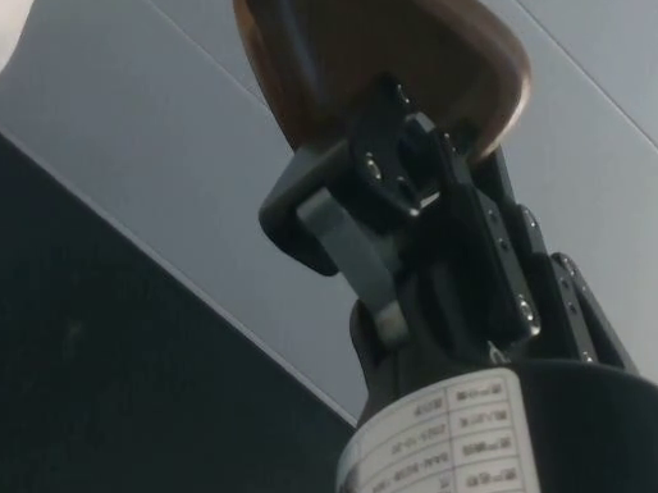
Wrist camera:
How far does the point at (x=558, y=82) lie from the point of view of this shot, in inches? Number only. 37.1
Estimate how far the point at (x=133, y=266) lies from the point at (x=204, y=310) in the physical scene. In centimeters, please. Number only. 12.4
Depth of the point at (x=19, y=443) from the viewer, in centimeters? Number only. 109.1
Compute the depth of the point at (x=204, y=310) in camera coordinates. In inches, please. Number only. 47.2
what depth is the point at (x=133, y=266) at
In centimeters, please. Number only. 119.1
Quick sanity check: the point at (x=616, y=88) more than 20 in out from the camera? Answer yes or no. Yes
